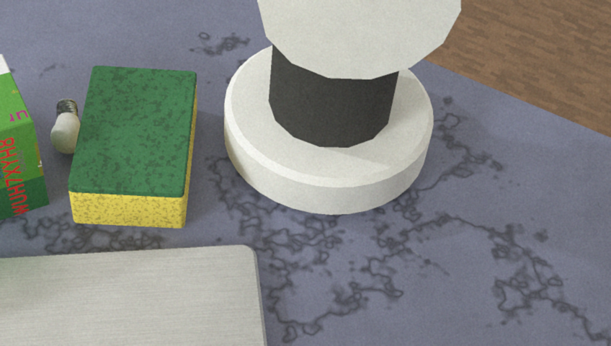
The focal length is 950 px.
How far is the spot at pixel (122, 104) from where the picture was taken, in inches?

About 24.0 in.

How far apart, point to point, are the bulb at (65, 127) and the sponge at (135, 148), in inches?

About 2.2 in.

Given 30 in, is the sponge at (135, 148) nearer the camera than that? Yes or no?

Yes.

Depth reading at the bulb at (65, 127), in inches?

About 24.1 in.

Which one is closer to the lens, the spot at pixel (58, 5) or the spot at pixel (150, 214), in this image?

The spot at pixel (150, 214).

Guess how far the spot at pixel (117, 126) is from the lens. In inches, please.

About 23.5 in.

